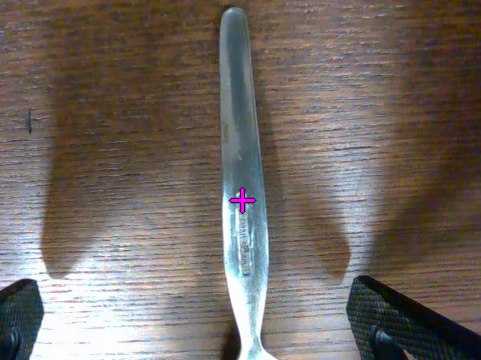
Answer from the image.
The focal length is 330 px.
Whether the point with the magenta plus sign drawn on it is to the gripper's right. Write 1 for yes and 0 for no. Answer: 1
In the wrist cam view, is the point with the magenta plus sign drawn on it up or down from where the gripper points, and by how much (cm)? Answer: 3.1cm up.
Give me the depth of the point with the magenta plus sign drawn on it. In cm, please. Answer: 8.4cm.
